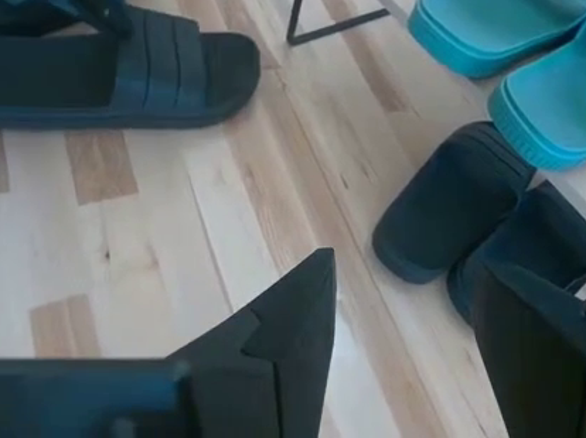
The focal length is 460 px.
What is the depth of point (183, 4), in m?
0.521
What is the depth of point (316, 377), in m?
0.080
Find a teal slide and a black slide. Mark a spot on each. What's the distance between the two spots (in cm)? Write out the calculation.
Teal slide: at (514, 6), depth ≈ 38.1 cm
Black slide: at (463, 191), depth ≈ 45.0 cm
Offset across the image ≈ 15.7 cm
Depth offset = 45.0 - 38.1 = 6.9 cm
Straight-line distance = √(offset across the image² + depth offset²) = √(15.7² + 6.9²) = 17.1 cm
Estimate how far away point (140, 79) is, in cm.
39.4
